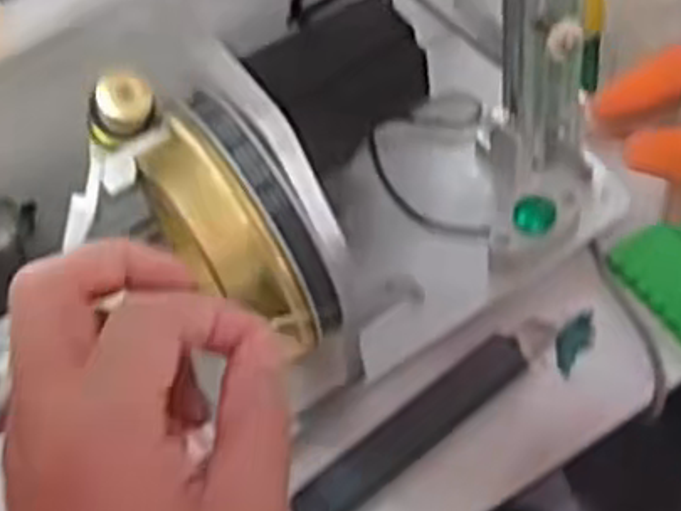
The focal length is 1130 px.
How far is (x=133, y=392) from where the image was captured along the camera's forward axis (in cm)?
34.9

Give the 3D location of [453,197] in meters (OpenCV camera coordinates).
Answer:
(0.067, -0.034, 0.661)

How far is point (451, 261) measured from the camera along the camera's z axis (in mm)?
632

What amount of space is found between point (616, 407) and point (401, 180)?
0.598 feet

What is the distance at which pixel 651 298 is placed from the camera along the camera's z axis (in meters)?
0.620

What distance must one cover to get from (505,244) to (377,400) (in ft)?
0.354

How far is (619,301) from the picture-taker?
0.626 m

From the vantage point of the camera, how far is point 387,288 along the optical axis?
0.617 m

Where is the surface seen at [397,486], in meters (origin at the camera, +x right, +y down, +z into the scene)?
(0.030, 0.119, 0.590)

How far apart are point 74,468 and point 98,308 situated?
0.059 meters

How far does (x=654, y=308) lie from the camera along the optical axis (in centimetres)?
61.7

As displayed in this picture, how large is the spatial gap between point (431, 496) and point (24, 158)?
283mm

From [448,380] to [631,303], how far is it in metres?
0.113

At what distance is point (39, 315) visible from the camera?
1.187ft

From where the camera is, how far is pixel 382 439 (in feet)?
1.942

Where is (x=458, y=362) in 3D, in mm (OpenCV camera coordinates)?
(64, 57, 609)

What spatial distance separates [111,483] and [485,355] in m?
0.312

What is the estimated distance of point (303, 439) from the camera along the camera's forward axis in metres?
0.581
